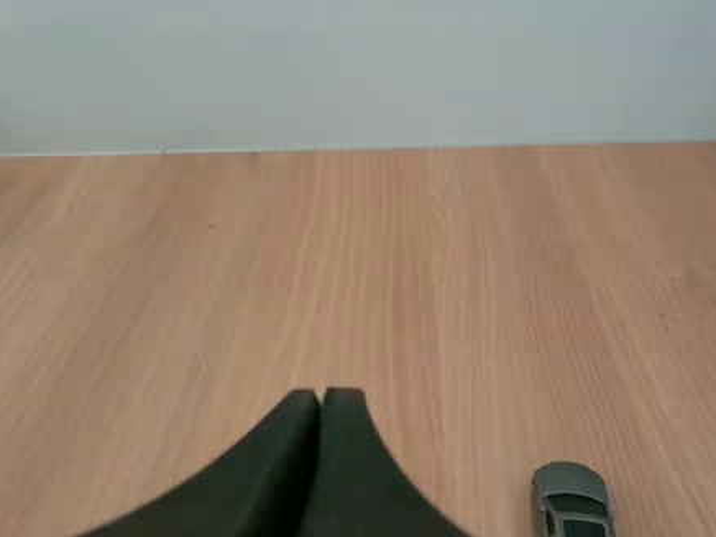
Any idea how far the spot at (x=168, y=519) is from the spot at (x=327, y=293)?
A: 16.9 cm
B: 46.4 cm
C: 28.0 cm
C
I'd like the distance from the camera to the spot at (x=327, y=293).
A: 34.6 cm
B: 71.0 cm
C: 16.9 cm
A
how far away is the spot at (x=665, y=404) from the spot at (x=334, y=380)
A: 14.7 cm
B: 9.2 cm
A
